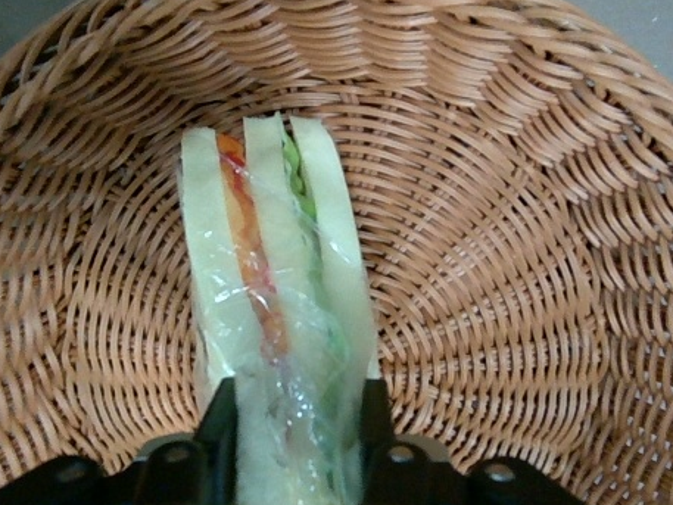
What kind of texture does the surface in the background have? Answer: It has a woven, wicker-like texture made of tan strands.
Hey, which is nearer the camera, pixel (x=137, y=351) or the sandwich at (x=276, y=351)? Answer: the sandwich at (x=276, y=351)
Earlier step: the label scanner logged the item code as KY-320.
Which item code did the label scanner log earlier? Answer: The label scanner logged the item code KY-320.
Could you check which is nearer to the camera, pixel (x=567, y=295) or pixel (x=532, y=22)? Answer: pixel (x=532, y=22)
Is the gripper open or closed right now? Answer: Its jaws are parted, with the wrapped item between them.
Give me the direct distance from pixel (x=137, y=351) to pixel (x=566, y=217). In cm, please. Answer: 17.5 cm
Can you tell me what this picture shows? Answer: A black gripper is around a plastic-wrapped sandwich with white bread and red, orange and green fillings, above a tan wicker basket.
